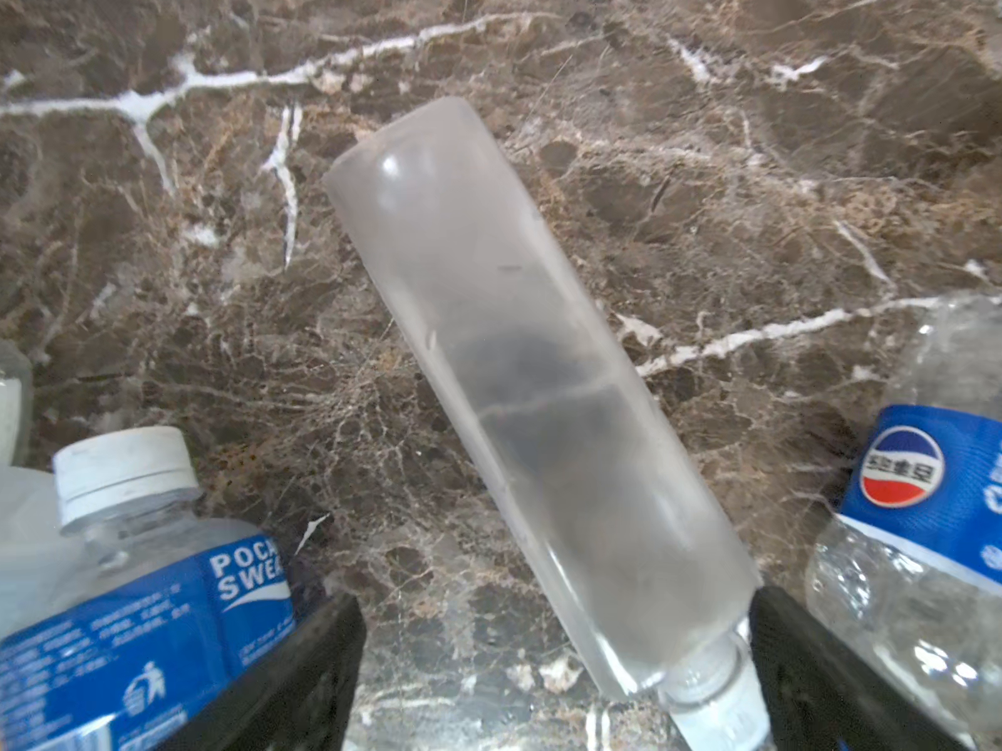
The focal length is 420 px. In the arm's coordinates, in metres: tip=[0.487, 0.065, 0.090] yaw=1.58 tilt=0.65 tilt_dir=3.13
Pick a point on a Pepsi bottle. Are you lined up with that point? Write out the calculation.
Pepsi bottle: pixel (971, 519)
Going straight down, the gripper lands at: (555, 578)
Gap right in the picture: about 0.122 m
Gap up in the picture: about 0.017 m
Picture right, in the arm's axes = (cos(yaw), sin(yaw)) = (cos(1.58), sin(1.58)) = (-0.009, 1.000)
Picture up, in the arm's axes = (-sin(yaw), cos(yaw)) = (-1.000, -0.009)
Move = gap right * picture right + gap up * picture up = 0.122 * (-0.009, 1.000) + 0.017 * (-1.000, -0.009) = (-0.018, 0.122) m
New position = tip + move = (0.487, 0.065) + (-0.018, 0.122) = (0.469, 0.187) m
Distance to move = sqrt((-0.018)^2 + 0.122^2) = 0.123 m
Lined up (within 0.02 m)? 0.123 >= 0.02, so no
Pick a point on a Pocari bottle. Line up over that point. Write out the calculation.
Pocari bottle: pixel (139, 604)
Going straight down, the gripper lands at: (555, 578)
Gap right in the picture: about -0.109 m
Gap up in the picture: about -0.003 m
Picture right, in the arm's axes = (cos(yaw), sin(yaw)) = (cos(1.58), sin(1.58)) = (-0.009, 1.000)
Picture up, in the arm's axes = (-sin(yaw), cos(yaw)) = (-1.000, -0.009)
Move = gap right * picture right + gap up * picture up = -0.109 * (-0.009, 1.000) + (-0.003) * (-1.000, -0.009) = (0.004, -0.109) m
New position = tip + move = (0.487, 0.065) + (0.004, -0.109) = (0.491, -0.044) m
Distance to move = sqrt(0.004^2 + (-0.109)^2) = 0.109 m
Already lined up (within 0.02 m)? 0.109 >= 0.02, so no
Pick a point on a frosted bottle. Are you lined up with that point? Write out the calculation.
Frosted bottle: pixel (528, 390)
Going straight down, the gripper lands at: (555, 578)
Gap right in the picture: about -0.009 m
Gap up in the picture: about 0.052 m
Picture right, in the arm's axes = (cos(yaw), sin(yaw)) = (cos(1.58), sin(1.58)) = (-0.009, 1.000)
Picture up, in the arm's axes = (-sin(yaw), cos(yaw)) = (-1.000, -0.009)
Move = gap right * picture right + gap up * picture up = -0.009 * (-0.009, 1.000) + 0.052 * (-1.000, -0.009) = (-0.052, -0.009) m
New position = tip + move = (0.487, 0.065) + (-0.052, -0.009) = (0.435, 0.056) m
Distance to move = sqrt((-0.052)^2 + (-0.009)^2) = 0.053 m
Lined up (within 0.02 m)? 0.053 >= 0.02, so no
